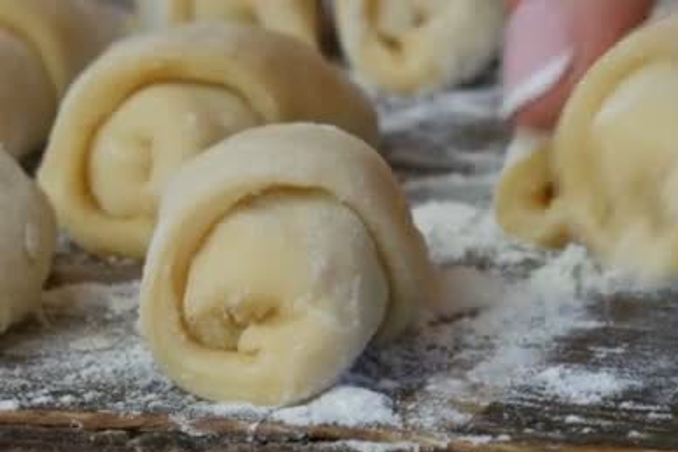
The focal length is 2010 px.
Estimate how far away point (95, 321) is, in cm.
26.4
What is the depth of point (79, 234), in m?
0.288
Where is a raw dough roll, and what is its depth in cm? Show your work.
Location: (177, 121)
Edges: (44, 184), (317, 54)
Apparent size = sqrt((317 - 44)**2 + (184 - 54)**2) = 302 px
Actual size ~ 4.3 cm
Distance = focal length * actual size / apparent size = 2010 * 4.3 / 302 = 28.6 cm
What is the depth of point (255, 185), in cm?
24.1
